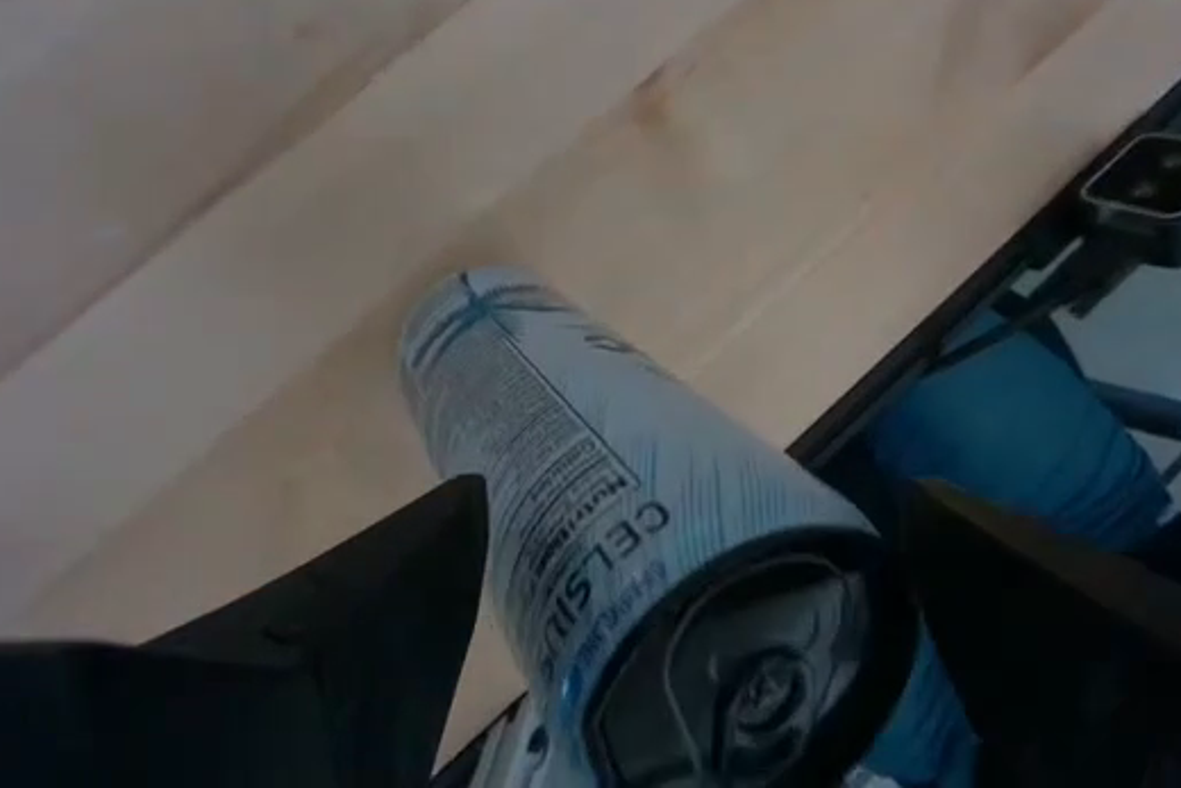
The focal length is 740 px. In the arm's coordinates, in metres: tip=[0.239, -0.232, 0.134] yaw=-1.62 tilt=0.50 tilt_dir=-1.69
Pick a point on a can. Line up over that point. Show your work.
Can: at (707, 618)
Where the gripper would land: (711, 514)
Offset right in the image ≈ -0.008 m
Offset up in the image ≈ -0.009 m
Image right, in the arm's axes = (cos(yaw), sin(yaw)) = (cos(-1.62), sin(-1.62)) = (-0.049, -0.999)
Image up, in the arm's axes = (-sin(yaw), cos(yaw)) = (0.999, -0.049)
Move = offset right × image right + offset up × image up = -0.008 × (-0.049, -0.999) + (-0.009) × (0.999, -0.049) = (-0.009, 0.008) m
Goal = tip + move = (0.239, -0.232) + (-0.009, 0.008) = (0.230, -0.224) m
Length of the move = √((-0.009)² + 0.008²) = 0.012 m
Lined up before moving (within 0.02 m)? 0.012 < 0.02, so yes
